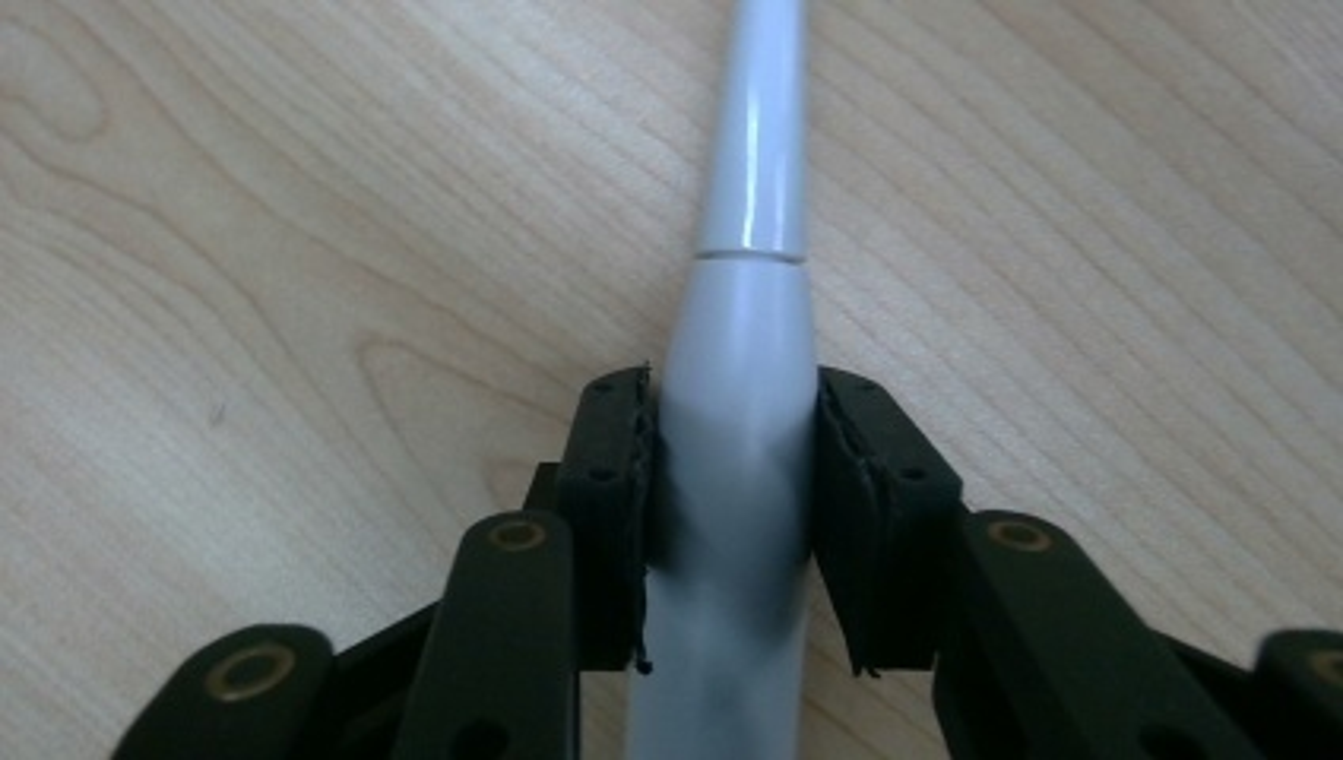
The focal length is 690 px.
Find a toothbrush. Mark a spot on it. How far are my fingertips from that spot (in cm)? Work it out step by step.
Where the fingertips would meet: pixel (724, 419), depth ≈ 11.2 cm
Toothbrush: pixel (714, 701), depth ≈ 8.3 cm
Ahead = object depth − fingertip depth = 8.3 − 11.2 = -2.9 cm
Right of the fingertips ≈ -0.4 cm
Down from the fingertips ≈ 3.3 cm
Distance = √(ahead² + right² + down²) = √((-2.9)² + (-0.4)² + 3.3²) = 4.4 cm
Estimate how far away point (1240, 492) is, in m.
0.112
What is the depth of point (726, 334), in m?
0.083
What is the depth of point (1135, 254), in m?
0.110
